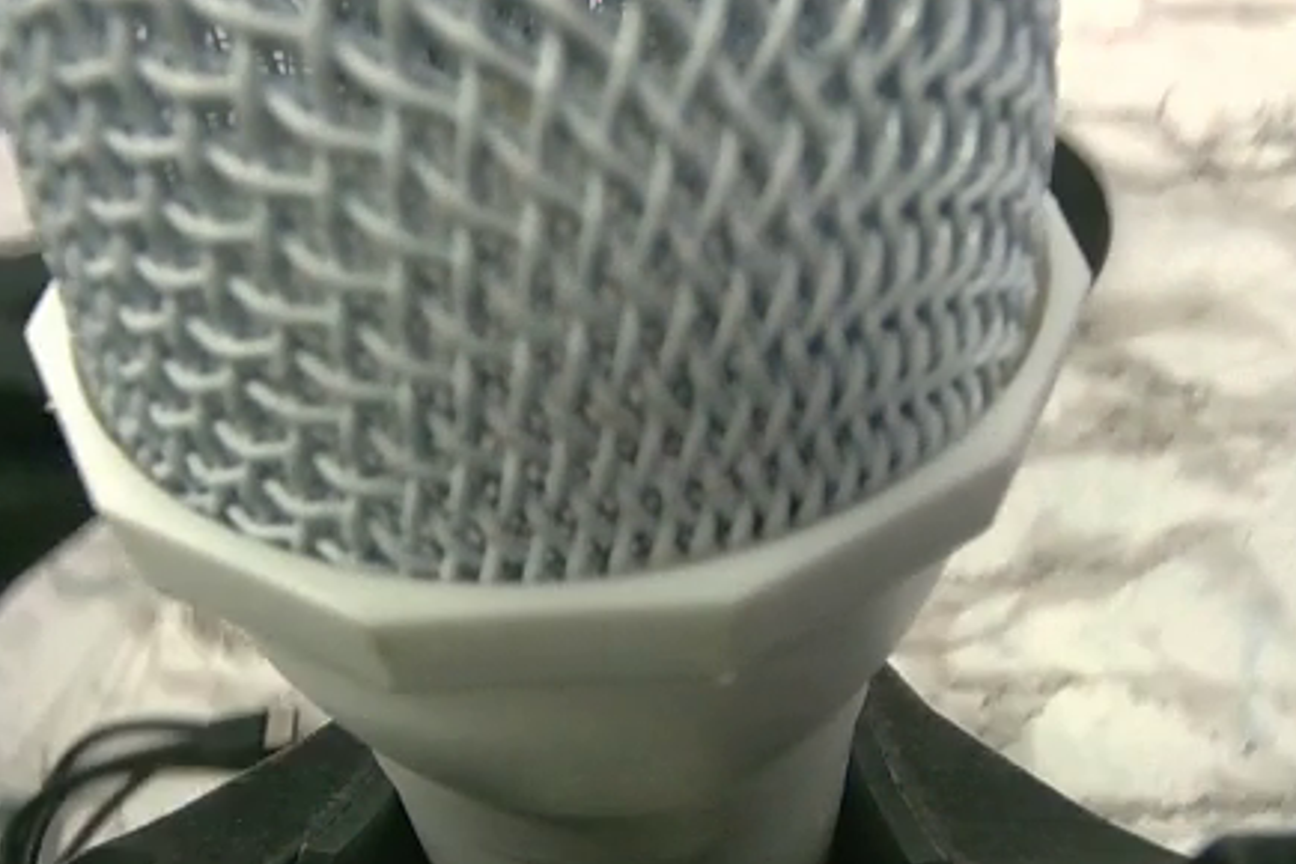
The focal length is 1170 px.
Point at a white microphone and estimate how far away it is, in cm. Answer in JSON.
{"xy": [555, 323], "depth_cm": 5.2}
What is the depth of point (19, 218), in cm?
70.4
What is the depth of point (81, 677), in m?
0.556
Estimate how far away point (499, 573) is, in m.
0.058
